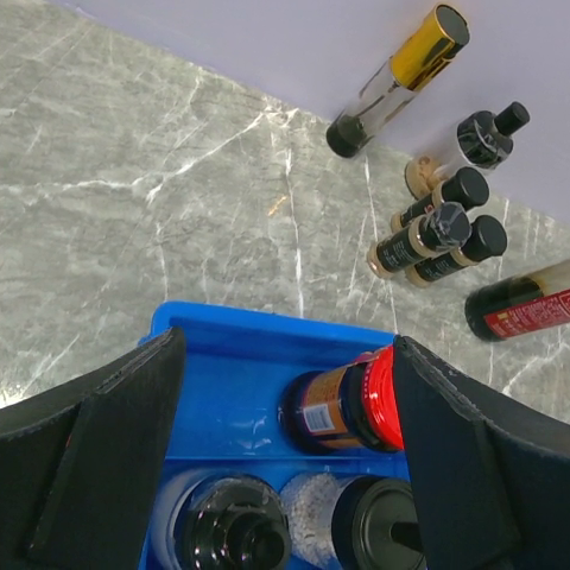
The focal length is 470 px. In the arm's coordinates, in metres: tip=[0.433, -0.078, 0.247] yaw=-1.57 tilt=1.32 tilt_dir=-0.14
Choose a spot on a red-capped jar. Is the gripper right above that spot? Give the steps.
Red-capped jar: pixel (343, 409)
Spot straight below the gripper: (145, 419)
Gap right in the picture ≈ 0.100 m
Gap up in the picture ≈ 0.003 m
Picture right, in the arm's axes = (cos(yaw), sin(yaw)) = (cos(-1.57), sin(-1.57)) = (0.001, -1.000)
Picture up, in the arm's axes = (-sin(yaw), cos(yaw)) = (1.000, 0.001)
Move = gap right × picture right + gap up × picture up = 0.100 × (0.001, -1.000) + 0.003 × (1.000, 0.001) = (0.003, -0.100) m
Target = tip + move = (0.433, -0.078) + (0.003, -0.100) = (0.436, -0.178) m
Distance to move = √(0.003² + (-0.100)²) = 0.100 m
Lined up (within 0.02 m)? 0.100 ≥ 0.02, so no
